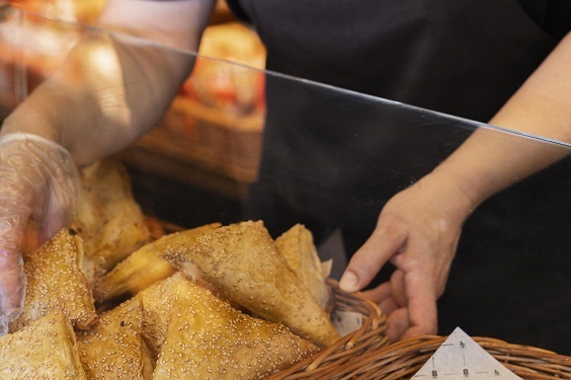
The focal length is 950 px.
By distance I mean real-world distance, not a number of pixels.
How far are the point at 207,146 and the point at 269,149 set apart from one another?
10 cm

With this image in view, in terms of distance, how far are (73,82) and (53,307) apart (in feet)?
1.25

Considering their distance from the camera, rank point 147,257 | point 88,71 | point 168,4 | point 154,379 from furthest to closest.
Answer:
point 168,4 → point 88,71 → point 147,257 → point 154,379

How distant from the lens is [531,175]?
2.96 feet

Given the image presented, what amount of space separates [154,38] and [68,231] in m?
0.57

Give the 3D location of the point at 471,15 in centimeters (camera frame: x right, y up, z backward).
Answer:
(25, 23, -128)

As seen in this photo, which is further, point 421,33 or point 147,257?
point 421,33

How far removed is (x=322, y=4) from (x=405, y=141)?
445 millimetres

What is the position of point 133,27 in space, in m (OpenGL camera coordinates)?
(-0.24, 0.25, -1.46)

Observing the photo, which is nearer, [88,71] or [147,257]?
[147,257]

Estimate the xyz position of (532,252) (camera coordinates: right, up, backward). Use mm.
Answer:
(225, -57, -884)

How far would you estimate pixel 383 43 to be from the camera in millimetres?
1329

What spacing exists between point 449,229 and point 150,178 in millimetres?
336

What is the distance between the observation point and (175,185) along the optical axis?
1.03m

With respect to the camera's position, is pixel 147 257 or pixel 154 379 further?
pixel 147 257

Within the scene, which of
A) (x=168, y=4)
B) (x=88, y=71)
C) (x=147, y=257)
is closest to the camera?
(x=147, y=257)

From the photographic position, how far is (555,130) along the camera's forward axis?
44.4 inches

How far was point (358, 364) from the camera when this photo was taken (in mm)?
797

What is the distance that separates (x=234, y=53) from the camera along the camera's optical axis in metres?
2.54

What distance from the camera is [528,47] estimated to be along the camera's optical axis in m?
1.33

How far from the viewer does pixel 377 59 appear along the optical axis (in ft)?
4.45

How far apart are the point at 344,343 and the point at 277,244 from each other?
0.14 meters

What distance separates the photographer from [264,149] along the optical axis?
102 cm
